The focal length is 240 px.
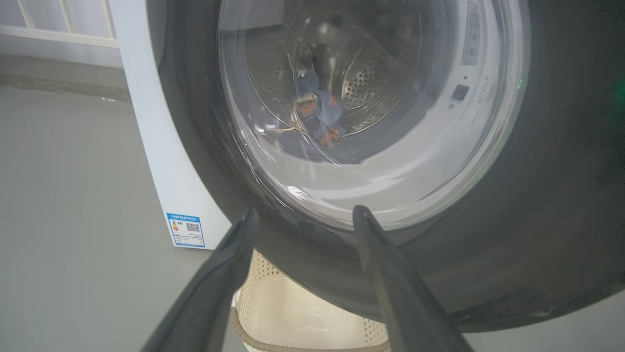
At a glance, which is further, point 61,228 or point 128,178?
point 128,178

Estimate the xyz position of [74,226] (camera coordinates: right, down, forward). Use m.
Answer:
(-0.579, 0.134, 0.554)

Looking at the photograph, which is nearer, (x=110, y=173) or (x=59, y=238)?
(x=59, y=238)

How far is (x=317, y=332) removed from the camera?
476 mm

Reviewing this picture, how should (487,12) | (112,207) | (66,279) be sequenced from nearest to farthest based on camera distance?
(487,12) → (66,279) → (112,207)

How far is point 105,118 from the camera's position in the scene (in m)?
0.924

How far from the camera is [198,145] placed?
0.340 meters

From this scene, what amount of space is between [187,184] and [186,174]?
0.023 m

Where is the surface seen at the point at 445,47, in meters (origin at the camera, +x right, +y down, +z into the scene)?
(0.184, -0.172, 0.328)

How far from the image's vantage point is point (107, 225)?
578 mm

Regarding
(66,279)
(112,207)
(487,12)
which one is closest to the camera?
(487,12)

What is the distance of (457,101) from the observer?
0.375 meters

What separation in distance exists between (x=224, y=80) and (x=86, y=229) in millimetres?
554

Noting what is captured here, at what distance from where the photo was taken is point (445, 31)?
1.036 feet

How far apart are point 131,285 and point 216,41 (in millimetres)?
503

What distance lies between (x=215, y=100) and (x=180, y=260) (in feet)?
1.329

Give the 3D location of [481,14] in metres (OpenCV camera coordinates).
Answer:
(0.220, -0.205, 0.301)

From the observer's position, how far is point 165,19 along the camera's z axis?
0.858 feet

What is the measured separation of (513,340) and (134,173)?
1075mm

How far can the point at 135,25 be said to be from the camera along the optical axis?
0.984ft

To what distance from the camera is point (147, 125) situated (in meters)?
0.371

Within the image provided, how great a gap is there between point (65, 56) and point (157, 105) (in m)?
1.196

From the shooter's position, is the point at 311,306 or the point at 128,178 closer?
the point at 311,306
